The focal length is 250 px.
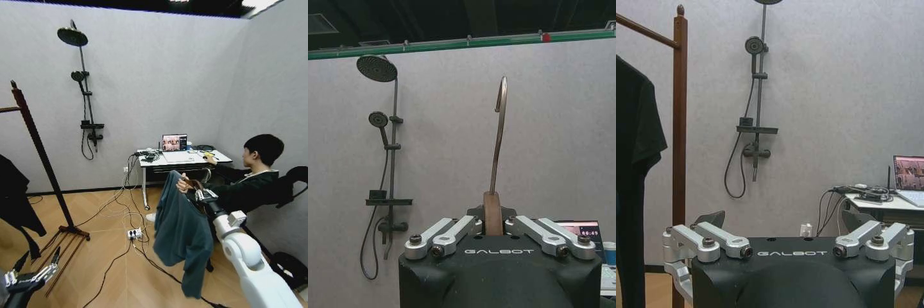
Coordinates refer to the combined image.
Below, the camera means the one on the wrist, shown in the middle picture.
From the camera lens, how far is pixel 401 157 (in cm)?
176.1

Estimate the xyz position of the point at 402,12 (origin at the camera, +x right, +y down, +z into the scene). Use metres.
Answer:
(-0.910, -2.171, 3.885)

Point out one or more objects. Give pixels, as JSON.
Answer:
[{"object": "metal hook", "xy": [498, 131]}]

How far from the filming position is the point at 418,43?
3725 millimetres

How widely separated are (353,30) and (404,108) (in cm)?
316.3

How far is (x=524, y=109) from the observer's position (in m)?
1.67

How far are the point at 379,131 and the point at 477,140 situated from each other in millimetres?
704

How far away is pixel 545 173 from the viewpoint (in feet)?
5.19

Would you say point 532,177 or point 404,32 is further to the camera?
point 404,32

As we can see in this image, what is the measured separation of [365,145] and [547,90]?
51.80 inches

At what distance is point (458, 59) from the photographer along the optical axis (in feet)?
5.91

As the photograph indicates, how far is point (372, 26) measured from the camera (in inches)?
160.82

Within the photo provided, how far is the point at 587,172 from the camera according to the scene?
1.54 m

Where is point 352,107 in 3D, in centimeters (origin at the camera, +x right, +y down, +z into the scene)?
(-80.0, -34.0, 188.4)

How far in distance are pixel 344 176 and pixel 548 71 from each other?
1.60 m

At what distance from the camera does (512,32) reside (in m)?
4.37

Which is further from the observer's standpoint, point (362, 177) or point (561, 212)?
point (362, 177)

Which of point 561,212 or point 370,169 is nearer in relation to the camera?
point 561,212
